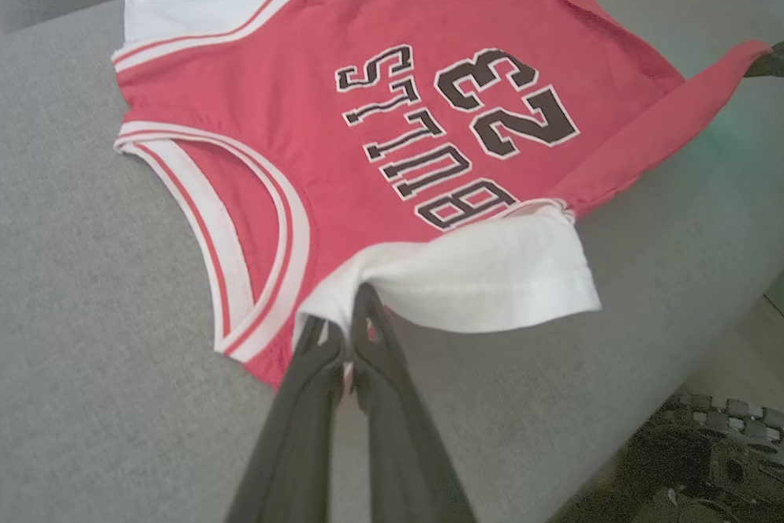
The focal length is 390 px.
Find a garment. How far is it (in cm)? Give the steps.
Pixel: (382, 128)
Edges: (171, 190), (720, 107)
Span in pixels = √((720 - 171)² + (190 - 107)²) = 555 px
Physical span ≈ 34.8 cm
Depth = focal length · physical span / span in pixels = 390 · 34.8 / 555 = 24.5 cm
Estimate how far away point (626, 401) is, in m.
0.237
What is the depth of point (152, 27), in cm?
29.4
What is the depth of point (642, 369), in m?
0.245
